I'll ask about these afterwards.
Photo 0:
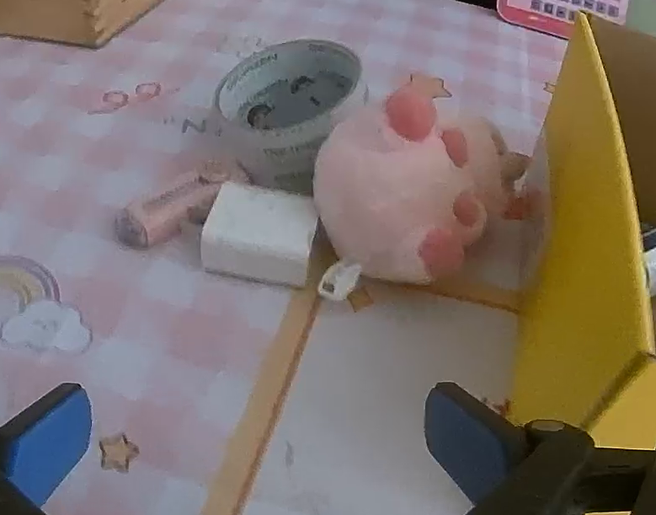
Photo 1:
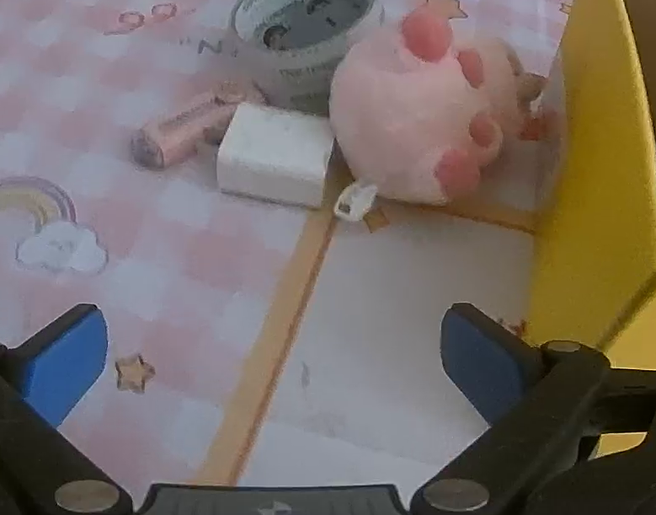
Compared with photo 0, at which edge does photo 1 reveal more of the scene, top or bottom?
Bottom.
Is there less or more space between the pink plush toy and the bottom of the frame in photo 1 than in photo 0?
More.
